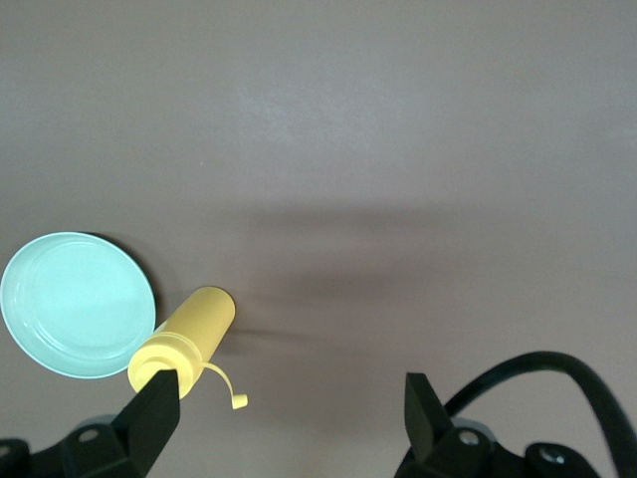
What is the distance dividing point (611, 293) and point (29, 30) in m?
0.786

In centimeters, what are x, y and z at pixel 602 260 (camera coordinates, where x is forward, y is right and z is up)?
(49.0, 36.2, -2.5)

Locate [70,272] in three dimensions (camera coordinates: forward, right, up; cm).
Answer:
(50.0, -32.8, -4.1)

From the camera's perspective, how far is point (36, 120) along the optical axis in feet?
1.526

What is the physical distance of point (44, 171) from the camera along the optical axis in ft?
1.567

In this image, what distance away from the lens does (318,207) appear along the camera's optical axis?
48.0 centimetres

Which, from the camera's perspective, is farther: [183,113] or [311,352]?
[311,352]

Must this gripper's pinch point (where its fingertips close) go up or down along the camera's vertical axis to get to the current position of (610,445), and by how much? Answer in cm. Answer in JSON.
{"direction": "down", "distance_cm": 4.4}

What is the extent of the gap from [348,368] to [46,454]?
45.1 cm

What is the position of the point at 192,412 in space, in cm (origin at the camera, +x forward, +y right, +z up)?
(54.6, -18.3, -24.5)

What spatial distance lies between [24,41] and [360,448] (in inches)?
26.68

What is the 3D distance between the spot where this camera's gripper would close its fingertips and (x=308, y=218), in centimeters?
33.1

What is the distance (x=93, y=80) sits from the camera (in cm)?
45.4

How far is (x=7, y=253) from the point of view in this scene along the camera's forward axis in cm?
50.1

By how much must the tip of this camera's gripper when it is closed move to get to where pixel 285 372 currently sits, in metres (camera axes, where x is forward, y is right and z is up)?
(0.366, -0.038, -0.122)

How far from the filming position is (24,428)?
555 millimetres

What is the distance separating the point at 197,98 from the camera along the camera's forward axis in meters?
0.456

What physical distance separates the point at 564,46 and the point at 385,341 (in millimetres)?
414

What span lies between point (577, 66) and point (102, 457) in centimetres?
55.7

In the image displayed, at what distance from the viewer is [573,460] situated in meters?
0.093

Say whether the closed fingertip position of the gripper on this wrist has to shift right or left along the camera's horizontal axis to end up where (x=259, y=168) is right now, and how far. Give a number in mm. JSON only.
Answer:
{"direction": "left", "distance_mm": 65}

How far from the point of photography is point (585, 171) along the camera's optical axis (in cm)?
46.7

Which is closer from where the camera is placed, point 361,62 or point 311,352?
point 361,62

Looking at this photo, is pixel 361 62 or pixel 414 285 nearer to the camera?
pixel 361 62

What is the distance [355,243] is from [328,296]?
0.257ft
